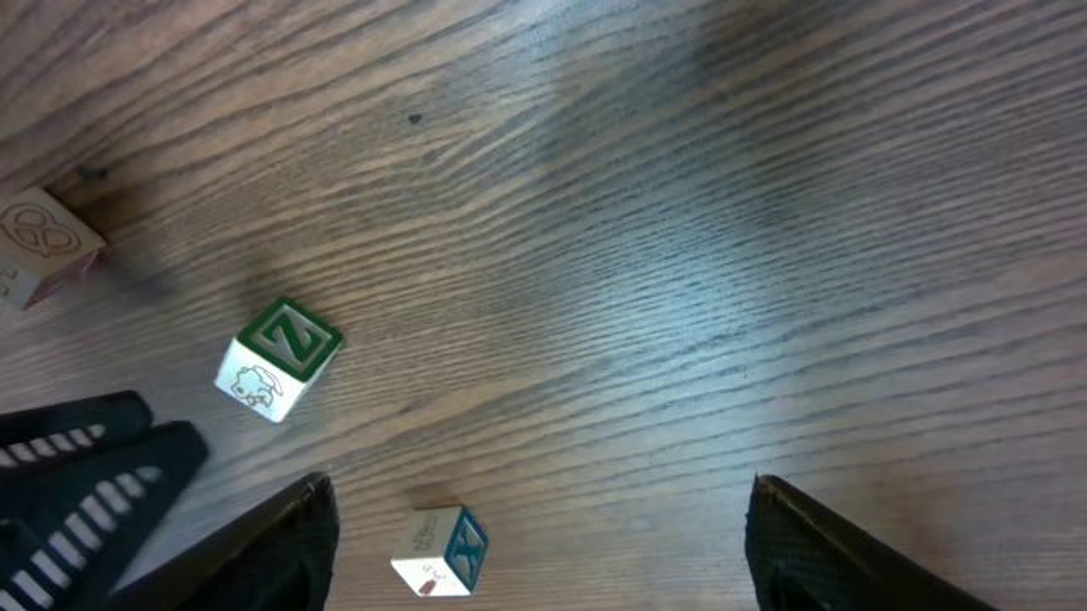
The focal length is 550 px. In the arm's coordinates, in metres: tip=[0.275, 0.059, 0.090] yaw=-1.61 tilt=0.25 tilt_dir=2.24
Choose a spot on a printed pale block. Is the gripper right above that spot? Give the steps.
Printed pale block: pixel (51, 246)
Where the gripper would land: (600, 240)
Gap right in the image ≈ -0.206 m
Gap up in the image ≈ -0.015 m
Image right, in the arm's axes = (cos(yaw), sin(yaw)) = (cos(-1.61), sin(-1.61)) = (-0.039, -0.999)
Image up, in the arm's axes = (-sin(yaw), cos(yaw)) = (0.999, -0.039)
Move = gap right · image right + gap up · image up = -0.206 · (-0.039, -0.999) + (-0.015) · (0.999, -0.039) = (-0.007, 0.206) m
Target = tip + move = (0.275, 0.059) + (-0.007, 0.206) = (0.268, 0.265) m
Distance to move = √((-0.007)² + 0.206²) = 0.206 m
Lined up (within 0.02 m)? 0.206 ≥ 0.02, so no
